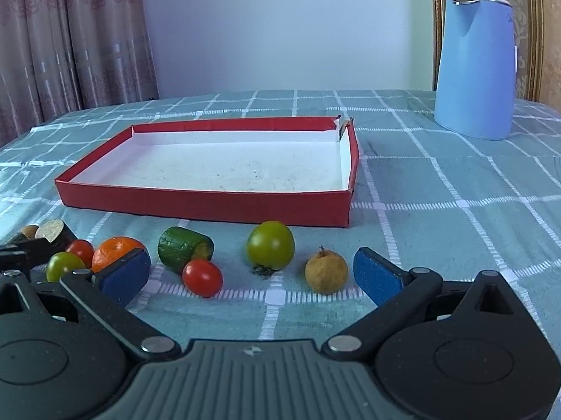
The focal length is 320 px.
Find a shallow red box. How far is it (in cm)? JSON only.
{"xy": [209, 204], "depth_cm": 27.1}
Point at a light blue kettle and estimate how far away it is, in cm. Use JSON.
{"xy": [474, 66], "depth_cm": 37.7}
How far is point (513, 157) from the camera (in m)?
0.335
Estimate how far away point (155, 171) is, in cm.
38.4
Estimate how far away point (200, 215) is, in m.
0.280
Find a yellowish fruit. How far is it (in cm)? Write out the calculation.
Pixel: (326, 271)
Endpoints: (314, 292), (338, 254)
Apparent size = √((338 − 314)² + (292 − 254)²) = 45 px
Real size ≈ 2.9 cm
Depth = focal length × real size ÷ apparent size = 320 × 2.9 ÷ 45 = 20.6 cm
